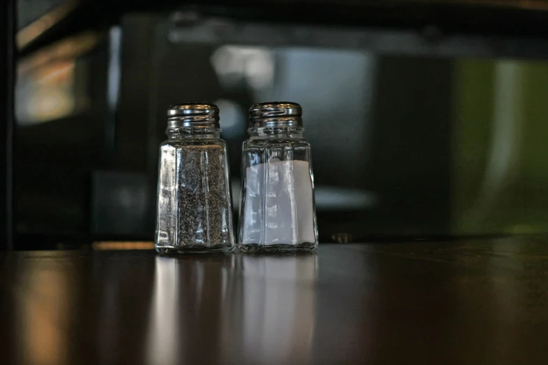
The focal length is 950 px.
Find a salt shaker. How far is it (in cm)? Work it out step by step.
Pixel: (194, 184)
Edge pixels: (194, 103), (194, 252)
Span in pixels = 252 − 103 = 149 px
Actual span ≈ 10.0 cm
Distance from the camera = focal length × actual span ÷ span in pixels = 950 × 10.0 ÷ 149 = 63.8 cm
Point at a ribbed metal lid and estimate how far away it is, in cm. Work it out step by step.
Pixel: (276, 115)
Edge pixels: (249, 115), (301, 113)
Span in pixels = √((301 − 249)² + (115 − 113)²) = 52 px
Actual span ≈ 3.6 cm
Distance from the camera = focal length × actual span ÷ span in pixels = 950 × 3.6 ÷ 52 = 65.8 cm
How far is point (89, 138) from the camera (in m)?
0.71
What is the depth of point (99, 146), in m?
0.71
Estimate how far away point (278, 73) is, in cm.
75.6
